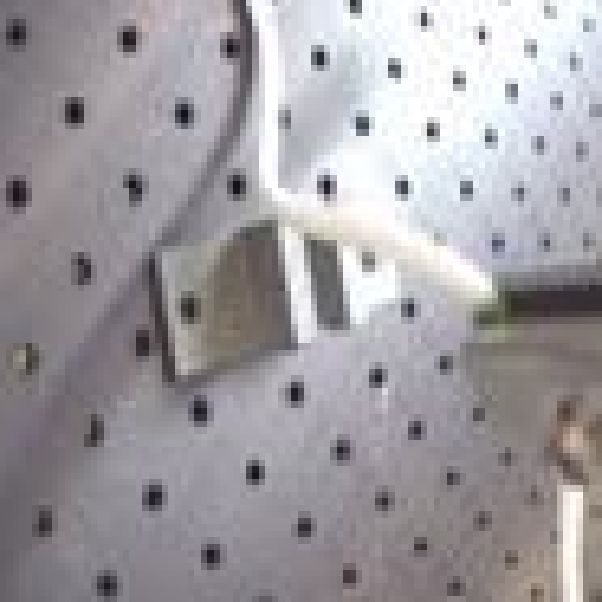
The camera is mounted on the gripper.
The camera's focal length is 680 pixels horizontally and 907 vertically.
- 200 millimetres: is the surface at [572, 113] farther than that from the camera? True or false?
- True.
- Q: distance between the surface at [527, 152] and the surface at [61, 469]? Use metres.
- 0.22 metres.
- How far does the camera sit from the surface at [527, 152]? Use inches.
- 12 inches.
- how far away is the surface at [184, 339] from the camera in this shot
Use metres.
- 0.20 metres.
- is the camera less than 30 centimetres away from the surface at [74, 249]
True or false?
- True.
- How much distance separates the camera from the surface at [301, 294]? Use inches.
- 8 inches.
